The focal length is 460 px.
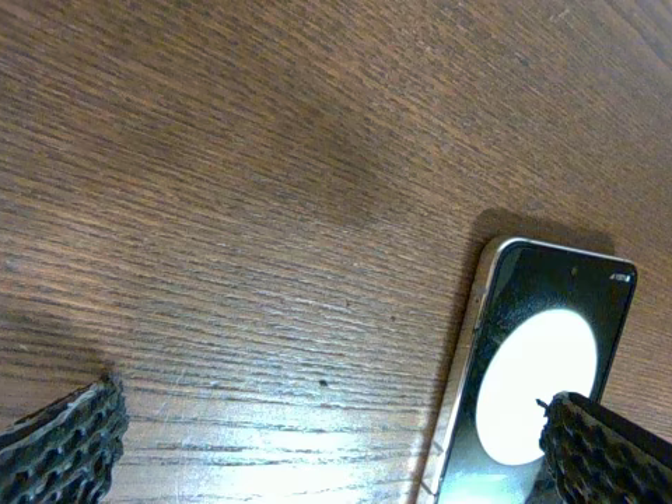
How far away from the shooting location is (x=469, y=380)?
0.139 metres

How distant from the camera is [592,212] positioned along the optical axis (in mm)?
162

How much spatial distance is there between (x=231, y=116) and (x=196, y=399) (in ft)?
0.221

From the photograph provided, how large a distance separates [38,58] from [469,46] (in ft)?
0.341

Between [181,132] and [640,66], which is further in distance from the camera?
[640,66]

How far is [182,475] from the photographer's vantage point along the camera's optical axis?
11.3 centimetres

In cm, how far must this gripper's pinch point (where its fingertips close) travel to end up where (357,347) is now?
3.4

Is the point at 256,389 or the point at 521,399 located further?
the point at 521,399

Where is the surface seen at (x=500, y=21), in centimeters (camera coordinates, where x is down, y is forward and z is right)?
(-6.6, 12.9, 4.7)

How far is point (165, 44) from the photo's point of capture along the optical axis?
94mm

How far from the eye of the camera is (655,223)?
180 millimetres

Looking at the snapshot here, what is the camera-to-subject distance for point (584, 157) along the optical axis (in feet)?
0.507

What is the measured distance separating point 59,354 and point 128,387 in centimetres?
1.6

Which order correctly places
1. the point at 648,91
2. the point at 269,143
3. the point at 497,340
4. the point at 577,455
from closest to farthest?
the point at 577,455, the point at 269,143, the point at 497,340, the point at 648,91

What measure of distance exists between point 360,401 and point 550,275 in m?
0.072

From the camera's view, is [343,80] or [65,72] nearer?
[65,72]

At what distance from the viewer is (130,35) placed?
91 millimetres

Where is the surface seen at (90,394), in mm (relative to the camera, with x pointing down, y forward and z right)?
(27, 88, -47)

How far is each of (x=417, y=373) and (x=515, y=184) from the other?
0.067m

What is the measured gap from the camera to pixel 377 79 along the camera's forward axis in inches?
4.56

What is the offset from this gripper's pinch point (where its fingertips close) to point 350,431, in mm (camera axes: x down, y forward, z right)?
(19, 37, 3)

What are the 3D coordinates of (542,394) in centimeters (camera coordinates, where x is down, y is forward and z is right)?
(4.9, 15.5, 7.1)

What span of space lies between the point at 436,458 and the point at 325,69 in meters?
0.121

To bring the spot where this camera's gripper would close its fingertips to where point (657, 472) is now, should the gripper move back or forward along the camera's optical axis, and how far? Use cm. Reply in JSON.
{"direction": "back", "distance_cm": 3.0}

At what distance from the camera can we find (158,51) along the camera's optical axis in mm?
94

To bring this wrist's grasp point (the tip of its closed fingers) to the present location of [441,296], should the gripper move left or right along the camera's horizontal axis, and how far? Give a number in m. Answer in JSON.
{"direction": "right", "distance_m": 0.031}

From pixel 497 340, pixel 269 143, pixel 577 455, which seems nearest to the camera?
pixel 577 455
